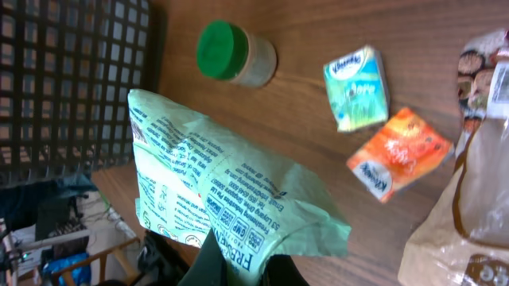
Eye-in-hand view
The jar measures 58 millimeters across.
Of the two, the green packet at [218, 183] and the jar, the one nearest the camera is the green packet.
The jar at [235, 56] and the green packet at [218, 183] sit about 229 millimeters from each other.
Tip to tip, the jar measures about 100 millimeters.
